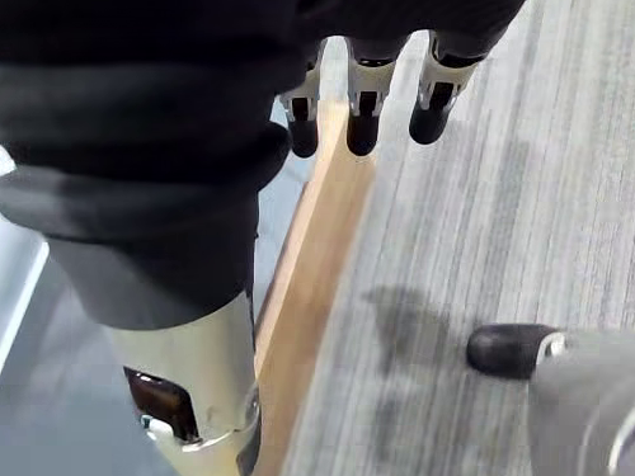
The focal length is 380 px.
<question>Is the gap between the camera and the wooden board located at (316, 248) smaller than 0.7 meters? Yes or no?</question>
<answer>Yes</answer>
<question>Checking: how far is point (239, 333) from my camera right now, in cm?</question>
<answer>7.5 centimeters, roughly.</answer>
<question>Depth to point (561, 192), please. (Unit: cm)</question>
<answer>Looks like 55.5 centimeters.</answer>
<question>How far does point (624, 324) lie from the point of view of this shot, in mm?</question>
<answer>Point (624, 324) sits about 499 millimeters away.</answer>
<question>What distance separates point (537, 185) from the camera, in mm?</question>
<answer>The depth is 567 millimeters.</answer>
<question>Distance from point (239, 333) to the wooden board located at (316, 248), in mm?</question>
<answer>Roughly 434 millimeters in a straight line.</answer>
